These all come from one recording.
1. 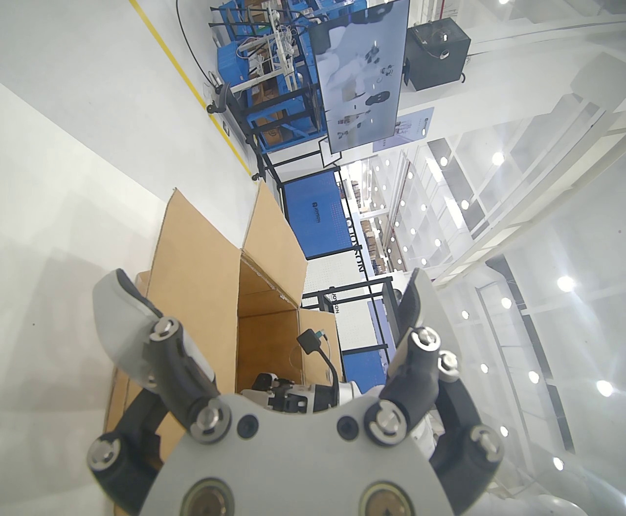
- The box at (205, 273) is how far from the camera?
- Roughly 0.21 m.
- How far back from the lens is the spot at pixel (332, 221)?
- Roughly 3.53 m.
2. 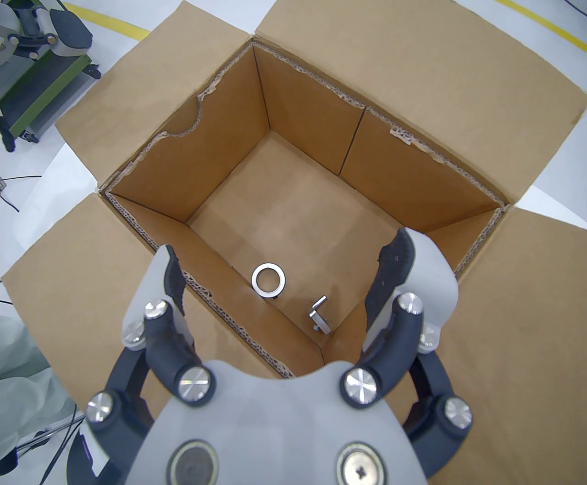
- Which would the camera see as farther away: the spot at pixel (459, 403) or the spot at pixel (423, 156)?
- The spot at pixel (423, 156).
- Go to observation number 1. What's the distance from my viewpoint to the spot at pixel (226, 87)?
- Roughly 2.23 m.
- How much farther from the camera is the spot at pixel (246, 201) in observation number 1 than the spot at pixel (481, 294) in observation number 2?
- 2.38 m.
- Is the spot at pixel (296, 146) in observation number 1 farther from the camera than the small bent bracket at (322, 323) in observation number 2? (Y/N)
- Y.
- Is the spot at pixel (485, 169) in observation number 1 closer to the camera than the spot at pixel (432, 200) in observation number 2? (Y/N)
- N.
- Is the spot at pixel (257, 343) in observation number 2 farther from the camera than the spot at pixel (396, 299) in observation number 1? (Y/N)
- N.
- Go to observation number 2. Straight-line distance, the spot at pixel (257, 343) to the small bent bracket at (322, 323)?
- Roughly 0.15 m.
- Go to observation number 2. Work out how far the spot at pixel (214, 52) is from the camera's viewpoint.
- Roughly 0.23 m.
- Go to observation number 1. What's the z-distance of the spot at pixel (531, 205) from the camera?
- Roughly 3.62 m.
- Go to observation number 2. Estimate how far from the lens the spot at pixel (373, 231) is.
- Roughly 0.33 m.
